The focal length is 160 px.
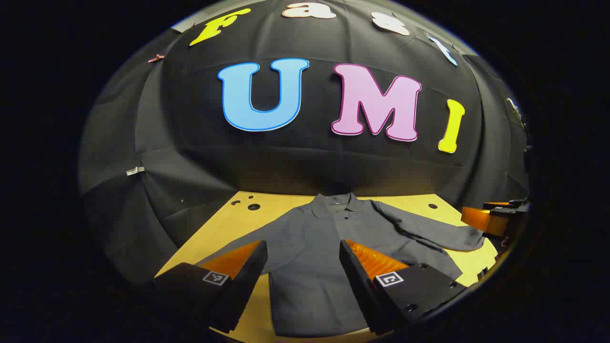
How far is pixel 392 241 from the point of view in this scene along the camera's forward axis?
1.154 ft

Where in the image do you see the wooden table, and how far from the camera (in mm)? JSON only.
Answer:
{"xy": [228, 224], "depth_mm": 465}

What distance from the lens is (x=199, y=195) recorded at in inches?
24.98

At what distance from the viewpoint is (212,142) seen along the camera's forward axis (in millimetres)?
553

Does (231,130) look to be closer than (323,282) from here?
No

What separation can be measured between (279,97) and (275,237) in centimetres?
50.8

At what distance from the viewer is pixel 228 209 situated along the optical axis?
557mm

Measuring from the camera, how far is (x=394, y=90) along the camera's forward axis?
38.1 cm

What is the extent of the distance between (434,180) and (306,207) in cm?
65.3

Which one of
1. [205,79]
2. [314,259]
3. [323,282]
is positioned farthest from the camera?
[205,79]

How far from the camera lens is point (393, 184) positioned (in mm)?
601

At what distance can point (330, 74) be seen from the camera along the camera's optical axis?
0.392 meters

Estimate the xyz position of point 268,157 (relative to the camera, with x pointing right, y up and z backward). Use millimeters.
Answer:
(-142, 81, -586)

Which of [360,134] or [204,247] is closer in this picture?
[204,247]

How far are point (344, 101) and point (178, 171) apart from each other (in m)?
0.790

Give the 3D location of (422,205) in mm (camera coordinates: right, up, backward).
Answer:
(545, -157, -537)

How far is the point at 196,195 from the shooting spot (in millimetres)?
623

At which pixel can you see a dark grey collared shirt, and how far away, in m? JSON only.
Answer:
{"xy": [314, 267], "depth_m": 0.307}

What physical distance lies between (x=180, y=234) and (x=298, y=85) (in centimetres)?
92.0
